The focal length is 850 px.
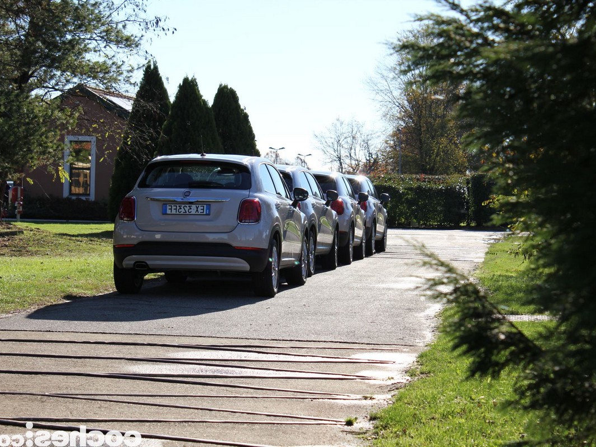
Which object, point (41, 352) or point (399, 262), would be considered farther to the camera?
point (399, 262)

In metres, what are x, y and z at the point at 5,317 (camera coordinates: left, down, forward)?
(2.95, 0.95, 8.59)

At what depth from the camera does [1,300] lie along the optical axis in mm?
9646

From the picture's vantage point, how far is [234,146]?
30579 mm

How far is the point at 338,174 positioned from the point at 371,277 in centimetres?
402

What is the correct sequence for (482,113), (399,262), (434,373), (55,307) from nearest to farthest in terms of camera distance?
1. (482,113)
2. (434,373)
3. (55,307)
4. (399,262)

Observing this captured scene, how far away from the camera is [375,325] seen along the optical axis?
8.60m

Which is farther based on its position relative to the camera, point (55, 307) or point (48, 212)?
point (48, 212)

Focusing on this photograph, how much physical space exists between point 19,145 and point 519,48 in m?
15.4

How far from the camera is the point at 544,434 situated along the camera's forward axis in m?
2.73

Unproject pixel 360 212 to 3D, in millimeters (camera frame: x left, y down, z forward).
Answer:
(-1339, -247, 18281)

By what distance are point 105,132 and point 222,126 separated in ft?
27.8

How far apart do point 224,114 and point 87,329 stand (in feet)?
77.5

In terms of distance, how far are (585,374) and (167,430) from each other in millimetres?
2577

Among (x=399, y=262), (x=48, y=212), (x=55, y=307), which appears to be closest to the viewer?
(x=55, y=307)

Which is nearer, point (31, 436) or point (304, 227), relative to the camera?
point (31, 436)

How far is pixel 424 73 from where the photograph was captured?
2840 mm

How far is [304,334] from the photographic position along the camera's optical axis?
7.88m

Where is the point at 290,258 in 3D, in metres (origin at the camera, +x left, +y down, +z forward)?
(0.10, 0.49, 11.95)

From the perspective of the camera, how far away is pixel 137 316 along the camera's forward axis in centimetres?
887

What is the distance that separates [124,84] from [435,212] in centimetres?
2370

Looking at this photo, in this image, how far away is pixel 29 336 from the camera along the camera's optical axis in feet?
24.2

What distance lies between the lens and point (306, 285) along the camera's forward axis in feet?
41.5
